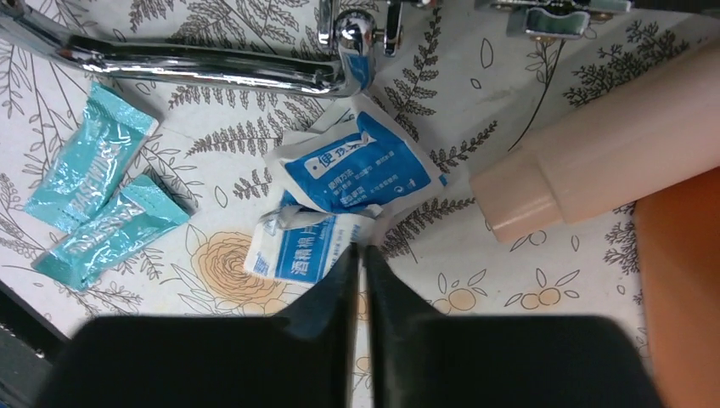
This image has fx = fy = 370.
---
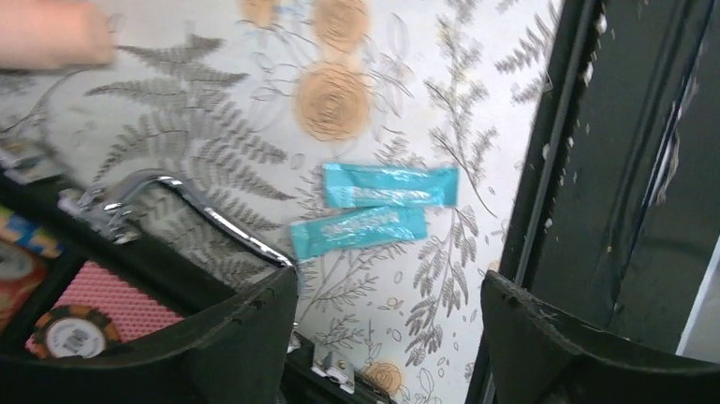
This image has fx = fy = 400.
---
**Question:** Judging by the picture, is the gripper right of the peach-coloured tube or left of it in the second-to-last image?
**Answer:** left

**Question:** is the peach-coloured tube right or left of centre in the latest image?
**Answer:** left

